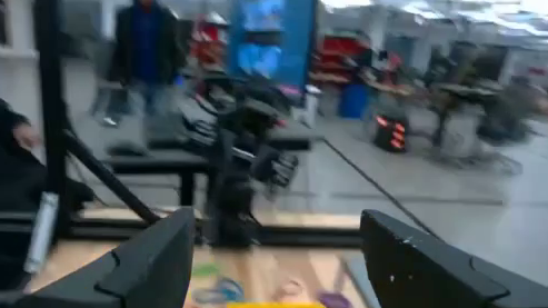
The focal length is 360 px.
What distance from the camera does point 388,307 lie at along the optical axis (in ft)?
0.301

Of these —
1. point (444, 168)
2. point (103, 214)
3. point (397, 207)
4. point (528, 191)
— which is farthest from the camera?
point (444, 168)

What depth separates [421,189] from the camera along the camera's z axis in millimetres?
3904

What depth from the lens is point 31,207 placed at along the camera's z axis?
78.0 centimetres

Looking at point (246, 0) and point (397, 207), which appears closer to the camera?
point (246, 0)

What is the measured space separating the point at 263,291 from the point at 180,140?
26.60 inches

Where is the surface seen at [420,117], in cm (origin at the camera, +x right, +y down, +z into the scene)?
(215.6, -54.1, 554.0)

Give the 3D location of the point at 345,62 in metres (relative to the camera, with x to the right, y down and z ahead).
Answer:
(1.045, -1.355, 5.507)

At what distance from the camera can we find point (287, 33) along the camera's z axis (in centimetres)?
110.8

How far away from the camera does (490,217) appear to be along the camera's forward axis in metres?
3.418

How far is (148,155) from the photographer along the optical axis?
1089mm

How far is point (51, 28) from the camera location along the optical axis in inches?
23.53

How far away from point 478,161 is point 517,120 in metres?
0.708

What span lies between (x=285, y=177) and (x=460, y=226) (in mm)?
3078

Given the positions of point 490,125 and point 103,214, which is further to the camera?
point 490,125

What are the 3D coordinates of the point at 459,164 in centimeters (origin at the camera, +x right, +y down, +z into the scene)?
(246.3, 13.5, 501.6)

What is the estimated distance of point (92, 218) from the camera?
79.0cm

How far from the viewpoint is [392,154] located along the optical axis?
5.124 metres

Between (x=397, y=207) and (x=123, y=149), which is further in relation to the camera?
(x=397, y=207)

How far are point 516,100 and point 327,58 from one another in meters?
2.461

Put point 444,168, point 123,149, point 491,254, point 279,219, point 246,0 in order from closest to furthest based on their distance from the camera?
point 279,219, point 123,149, point 246,0, point 491,254, point 444,168

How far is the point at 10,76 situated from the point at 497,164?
6.610 m
